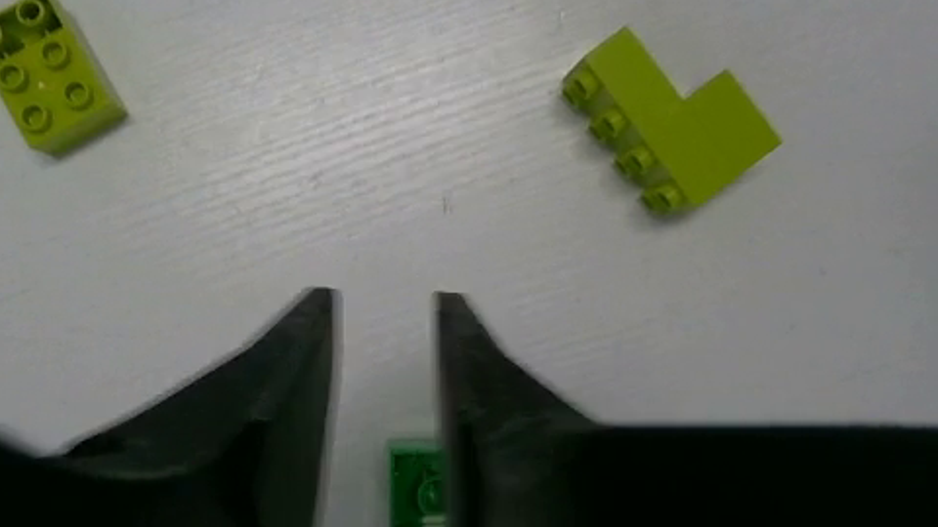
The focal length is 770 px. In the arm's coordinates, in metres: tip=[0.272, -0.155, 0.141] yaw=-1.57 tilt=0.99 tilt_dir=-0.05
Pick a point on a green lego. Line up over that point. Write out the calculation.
Green lego: pixel (59, 96)
Going straight down, the gripper lands at: (373, 306)
Error right in the image ~ -0.108 m
Error up in the image ~ 0.071 m
Image right, in the arm's axes = (cos(yaw), sin(yaw)) = (cos(-1.57), sin(-1.57)) = (0.001, -1.000)
Image up, in the arm's axes = (-sin(yaw), cos(yaw)) = (1.000, 0.001)
Move = error right * image right + error up * image up = -0.108 * (0.001, -1.000) + 0.071 * (1.000, 0.001) = (0.071, 0.108) m
New position = tip + move = (0.272, -0.155) + (0.071, 0.108) = (0.343, -0.047) m
Length of the move = sqrt(0.071**2 + 0.108**2) = 0.129 m
Lined up before the move (within 0.02 m)? 0.129 >= 0.02, so no
